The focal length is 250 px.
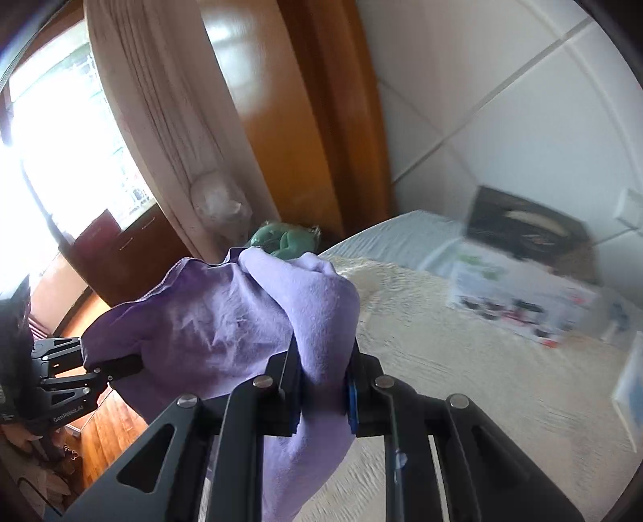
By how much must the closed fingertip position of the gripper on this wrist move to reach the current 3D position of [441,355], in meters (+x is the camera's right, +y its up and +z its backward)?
(0.166, -0.082, -0.170)

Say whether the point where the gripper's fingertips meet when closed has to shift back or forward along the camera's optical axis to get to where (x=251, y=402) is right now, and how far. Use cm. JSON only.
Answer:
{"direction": "back", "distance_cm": 6.4}

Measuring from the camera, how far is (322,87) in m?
0.482

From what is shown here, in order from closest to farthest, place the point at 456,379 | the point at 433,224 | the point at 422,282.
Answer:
the point at 456,379
the point at 422,282
the point at 433,224

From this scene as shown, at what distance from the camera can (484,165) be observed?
1.506ft

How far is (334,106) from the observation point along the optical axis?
0.508m

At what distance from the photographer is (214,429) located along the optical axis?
0.207ft

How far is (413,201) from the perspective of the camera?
0.692 meters

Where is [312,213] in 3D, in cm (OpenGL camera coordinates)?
(-2.7, 18.0, -78.1)

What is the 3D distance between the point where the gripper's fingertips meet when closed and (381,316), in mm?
260

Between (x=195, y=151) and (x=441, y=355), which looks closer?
(x=441, y=355)

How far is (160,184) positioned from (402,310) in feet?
3.437

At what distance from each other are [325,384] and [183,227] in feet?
3.771

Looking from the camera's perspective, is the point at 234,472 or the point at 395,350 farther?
the point at 395,350

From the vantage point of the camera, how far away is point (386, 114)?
543 mm

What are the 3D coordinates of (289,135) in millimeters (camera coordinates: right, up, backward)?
(-86, 366, -596)

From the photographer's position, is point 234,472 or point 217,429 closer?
point 234,472

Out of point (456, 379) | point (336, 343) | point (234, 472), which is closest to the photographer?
point (234, 472)

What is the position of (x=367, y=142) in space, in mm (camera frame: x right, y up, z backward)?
(113, 312, -542)

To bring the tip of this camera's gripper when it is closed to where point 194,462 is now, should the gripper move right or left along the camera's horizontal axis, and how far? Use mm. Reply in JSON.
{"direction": "left", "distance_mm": 37}

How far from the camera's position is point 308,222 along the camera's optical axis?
832 mm

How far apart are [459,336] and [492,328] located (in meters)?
0.057

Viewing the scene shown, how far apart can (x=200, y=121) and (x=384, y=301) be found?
118.5 centimetres

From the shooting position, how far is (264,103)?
55.4cm

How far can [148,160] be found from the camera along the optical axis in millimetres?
764

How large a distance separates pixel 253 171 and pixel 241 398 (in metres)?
1.132

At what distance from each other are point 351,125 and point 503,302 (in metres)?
0.506
